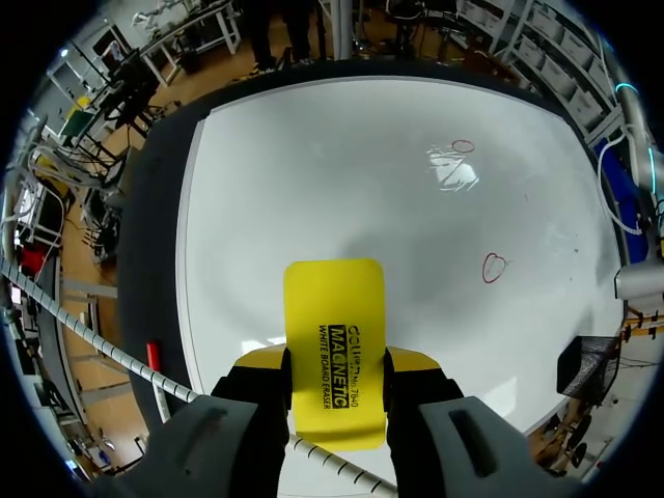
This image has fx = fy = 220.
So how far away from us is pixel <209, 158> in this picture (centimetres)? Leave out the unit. 23.6
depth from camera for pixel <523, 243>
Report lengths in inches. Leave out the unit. 7.7
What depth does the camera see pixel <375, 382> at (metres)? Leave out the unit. 0.088
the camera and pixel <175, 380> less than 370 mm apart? yes
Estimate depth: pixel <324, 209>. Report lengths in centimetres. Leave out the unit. 21.1
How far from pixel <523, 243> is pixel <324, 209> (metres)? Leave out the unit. 0.241
